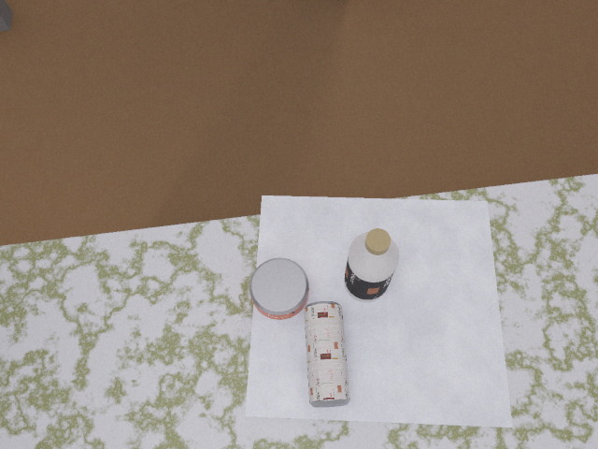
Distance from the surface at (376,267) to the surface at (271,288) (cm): 16.6
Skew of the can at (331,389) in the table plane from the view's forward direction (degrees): 0
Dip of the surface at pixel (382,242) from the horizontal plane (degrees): 1
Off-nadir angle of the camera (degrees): 24
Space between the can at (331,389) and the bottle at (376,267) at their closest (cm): 2.7
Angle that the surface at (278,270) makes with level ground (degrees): 0
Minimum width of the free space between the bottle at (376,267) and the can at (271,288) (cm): 5.3
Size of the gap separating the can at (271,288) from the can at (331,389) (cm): 0.6
